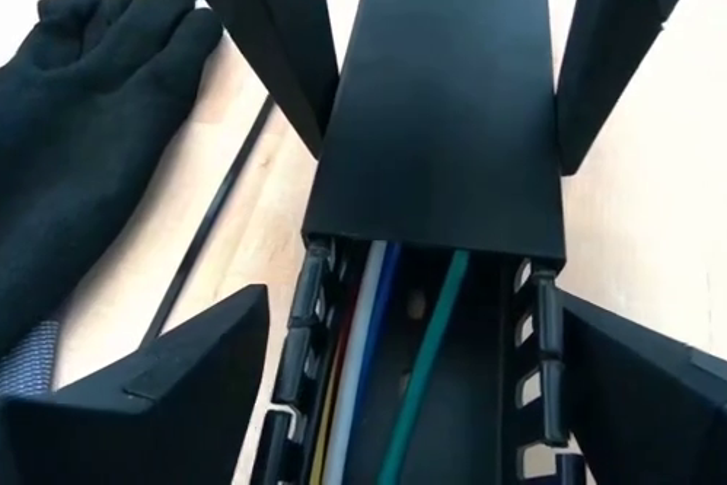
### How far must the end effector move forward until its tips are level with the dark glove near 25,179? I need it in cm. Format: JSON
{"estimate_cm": 5.6}

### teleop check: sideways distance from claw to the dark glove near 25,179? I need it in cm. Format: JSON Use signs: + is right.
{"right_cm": -12.4}

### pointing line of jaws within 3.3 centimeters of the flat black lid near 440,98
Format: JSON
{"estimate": false}

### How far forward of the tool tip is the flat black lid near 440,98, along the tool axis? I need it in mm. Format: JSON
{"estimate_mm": 12}

